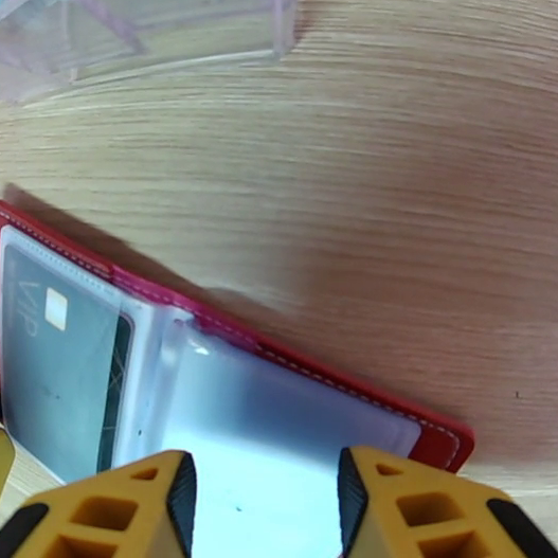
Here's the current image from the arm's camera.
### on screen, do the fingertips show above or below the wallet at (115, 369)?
Below

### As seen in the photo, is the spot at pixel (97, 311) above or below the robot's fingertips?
Above

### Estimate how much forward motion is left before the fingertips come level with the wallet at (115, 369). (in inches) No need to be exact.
1 in

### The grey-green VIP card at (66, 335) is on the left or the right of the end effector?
Left

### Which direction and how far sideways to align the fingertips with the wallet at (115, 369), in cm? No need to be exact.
Left by 4 cm

